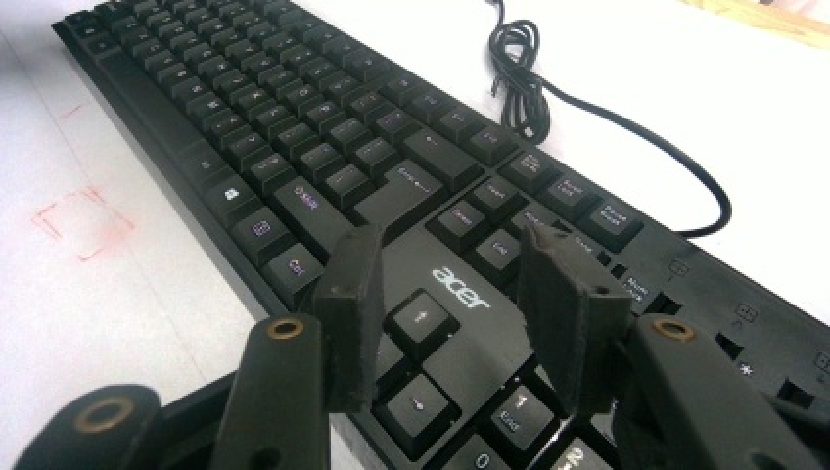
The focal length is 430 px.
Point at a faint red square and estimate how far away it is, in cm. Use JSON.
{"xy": [79, 220], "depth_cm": 18.8}
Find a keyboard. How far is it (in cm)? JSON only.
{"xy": [306, 143], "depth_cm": 18.6}
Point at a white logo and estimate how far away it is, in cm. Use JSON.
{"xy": [441, 275], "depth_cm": 14.8}
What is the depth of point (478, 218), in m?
0.16
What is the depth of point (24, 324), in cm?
15.6
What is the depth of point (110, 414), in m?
0.06
